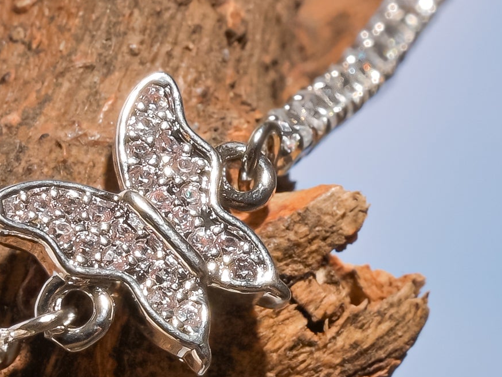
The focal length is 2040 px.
Length of the butterfly wing at column 188, row 190? Tell me briefly.
Answer: The overall length of the butterfly wing at column 188, row 190 works out to 0.5 inches.
Any idea how wide the butterfly pendant is? Tell me briefly.
Answer: The butterfly pendant is approximately 0.5 inches in width.
